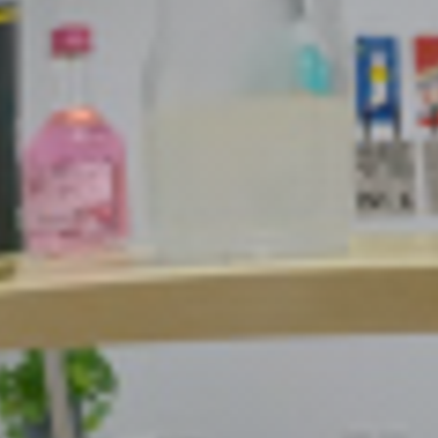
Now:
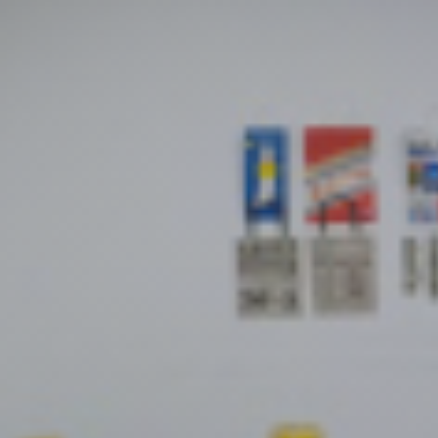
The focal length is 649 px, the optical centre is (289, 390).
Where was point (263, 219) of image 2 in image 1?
[376, 121]
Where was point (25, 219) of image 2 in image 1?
[133, 124]
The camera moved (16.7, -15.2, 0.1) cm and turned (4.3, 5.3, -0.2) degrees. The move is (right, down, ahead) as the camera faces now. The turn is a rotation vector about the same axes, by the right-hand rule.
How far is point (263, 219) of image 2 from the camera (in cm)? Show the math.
Same point in image 1: (376, 121)
Lens distortion: too large to triangulate
Depth by eye ≈ 185.4 cm
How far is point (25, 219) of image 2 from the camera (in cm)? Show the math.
Same point in image 1: (133, 124)
Lens distortion: too large to triangulate
Depth by eye ≈ 184.1 cm
